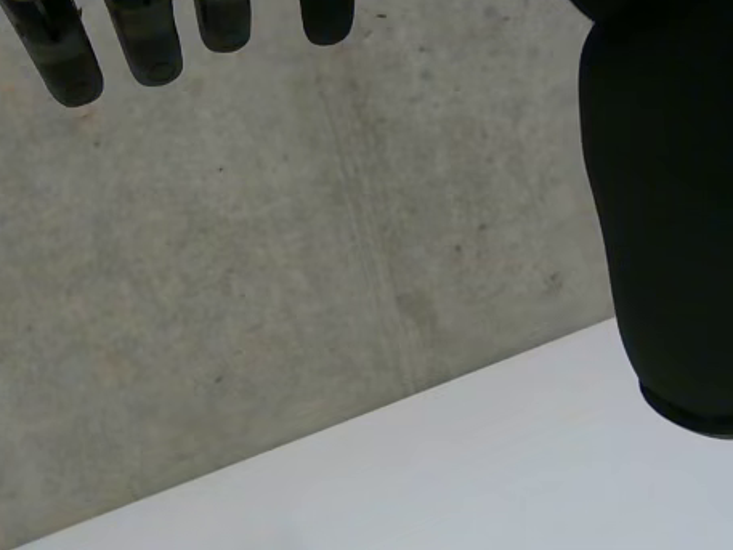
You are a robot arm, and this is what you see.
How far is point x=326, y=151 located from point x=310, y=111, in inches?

Around 1.8 in.

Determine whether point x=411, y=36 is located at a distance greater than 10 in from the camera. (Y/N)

Y.

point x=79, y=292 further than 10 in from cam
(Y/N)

Y.

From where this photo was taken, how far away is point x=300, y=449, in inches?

I'd say 27.8 in.

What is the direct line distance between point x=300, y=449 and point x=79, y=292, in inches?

11.5 in

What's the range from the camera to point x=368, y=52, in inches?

26.8 in, roughly.

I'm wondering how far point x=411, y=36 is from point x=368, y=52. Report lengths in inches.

My estimate is 2.1 in.

